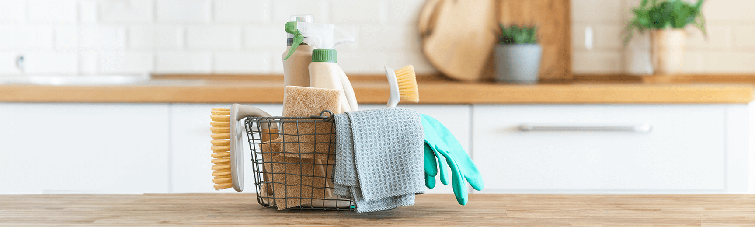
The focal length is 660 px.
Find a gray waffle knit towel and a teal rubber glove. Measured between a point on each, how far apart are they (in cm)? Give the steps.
Gray waffle knit towel: pixel (379, 158), depth ~ 96.9 cm
Teal rubber glove: pixel (451, 158), depth ~ 99.0 cm
Difference across the image ~ 10.9 cm
Depth difference = 99.0 - 96.9 = 2.1 cm
Total distance = sqrt(difference across the image**2 + depth difference**2) = sqrt(10.9**2 + 2.1**2) = 11.1 cm
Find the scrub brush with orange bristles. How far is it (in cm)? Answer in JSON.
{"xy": [232, 144], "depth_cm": 100.2}
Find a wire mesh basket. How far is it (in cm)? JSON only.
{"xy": [294, 161], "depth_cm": 100.9}
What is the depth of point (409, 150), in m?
0.974
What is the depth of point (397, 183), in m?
0.974
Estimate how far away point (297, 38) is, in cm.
106.6
